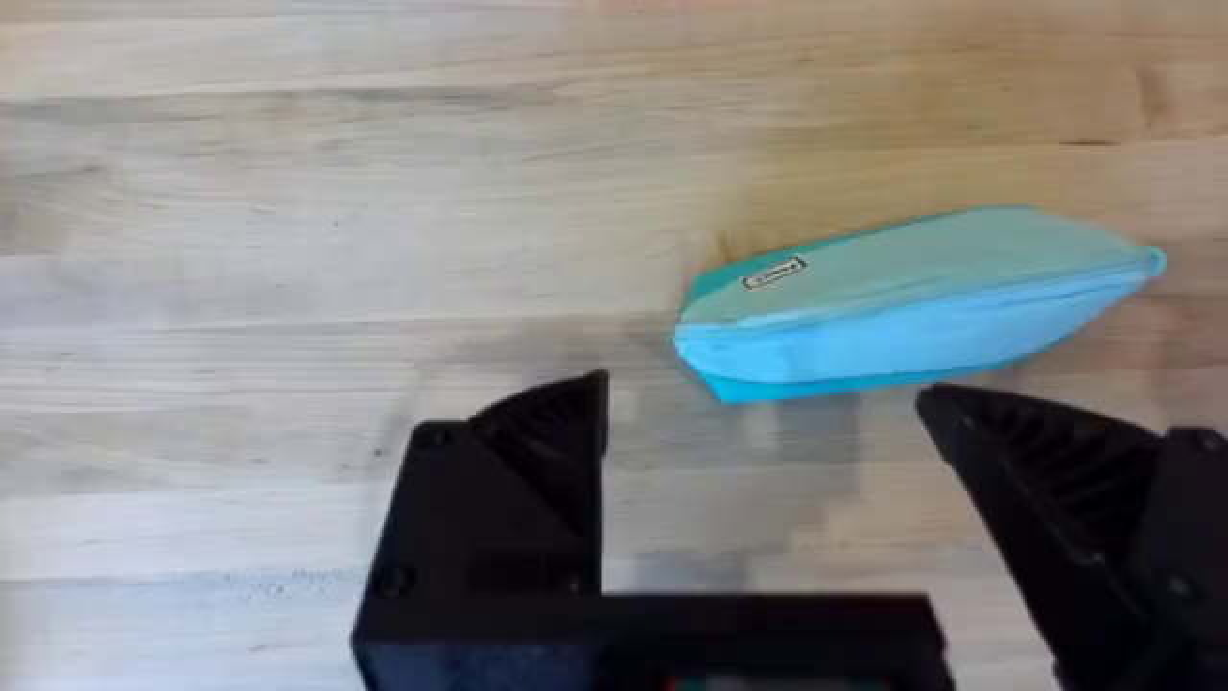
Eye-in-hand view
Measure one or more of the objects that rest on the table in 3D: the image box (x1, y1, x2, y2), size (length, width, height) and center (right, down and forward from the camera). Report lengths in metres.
turquoise pencil case: [673, 207, 1165, 403], [0.214, 0.080, 0.096], [0.141, -0.019, 0.360] m

